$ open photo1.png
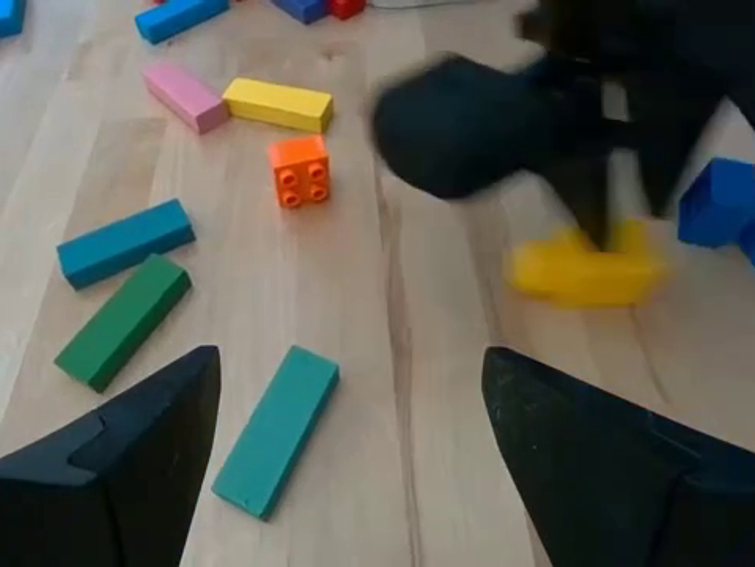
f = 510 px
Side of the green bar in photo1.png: left.
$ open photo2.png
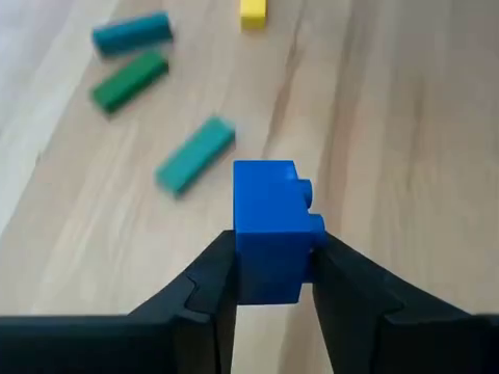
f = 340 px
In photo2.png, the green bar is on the left.
